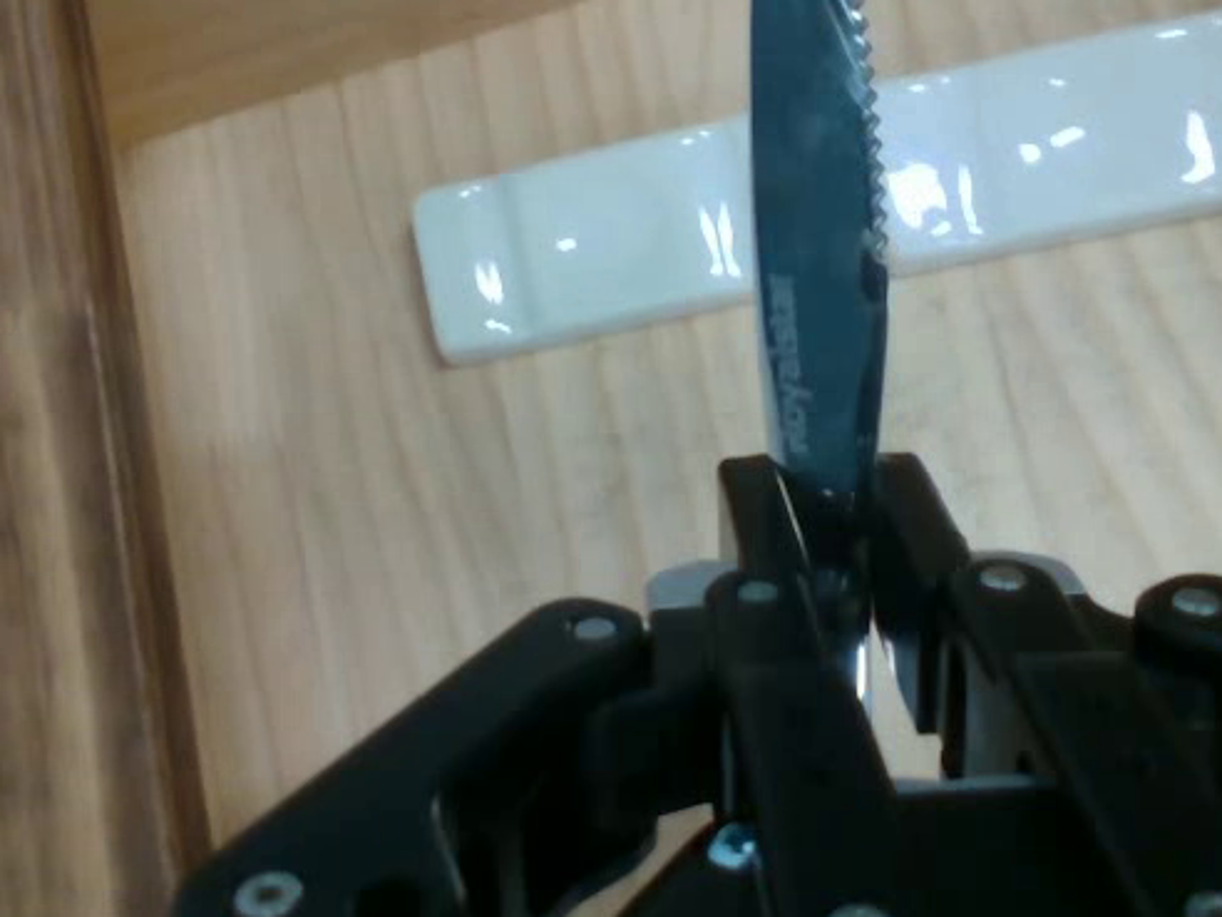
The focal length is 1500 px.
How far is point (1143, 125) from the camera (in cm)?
34.2
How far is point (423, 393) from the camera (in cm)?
39.0
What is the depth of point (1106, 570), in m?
0.345
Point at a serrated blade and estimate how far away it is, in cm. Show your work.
Position in the image: (813, 123)
Edge pixels: (750, 139), (874, 133)
Apparent span = √((874 - 750)² + (139 - 133)²) = 124 px
True span ≈ 1.5 cm
Distance from the camera = focal length × true span / apparent span = 1500 × 1.5 / 124 = 18.1 cm
